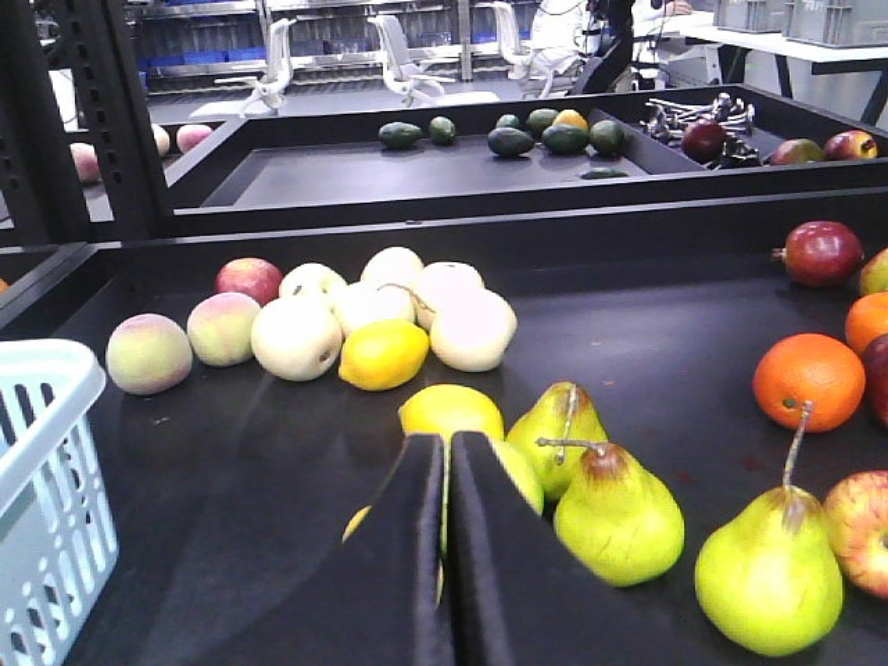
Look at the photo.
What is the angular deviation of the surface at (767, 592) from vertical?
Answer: 39°
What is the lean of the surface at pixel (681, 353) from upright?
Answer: 90°
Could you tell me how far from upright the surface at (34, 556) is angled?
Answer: 7°
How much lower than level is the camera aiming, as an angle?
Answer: 28°
